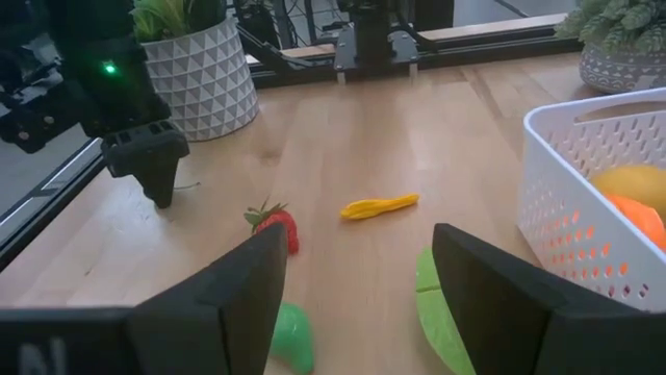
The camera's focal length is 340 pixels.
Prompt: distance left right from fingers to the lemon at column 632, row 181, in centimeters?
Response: 17.8 cm right or so.

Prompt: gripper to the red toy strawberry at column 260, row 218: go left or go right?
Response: left

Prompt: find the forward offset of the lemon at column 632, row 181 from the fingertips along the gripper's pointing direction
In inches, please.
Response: 4.0 in forward.

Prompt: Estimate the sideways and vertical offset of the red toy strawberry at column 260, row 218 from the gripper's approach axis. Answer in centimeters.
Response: Move 6.6 cm left and 5.9 cm down.

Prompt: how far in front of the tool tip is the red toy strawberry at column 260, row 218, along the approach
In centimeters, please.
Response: I'd say 13.8 cm.

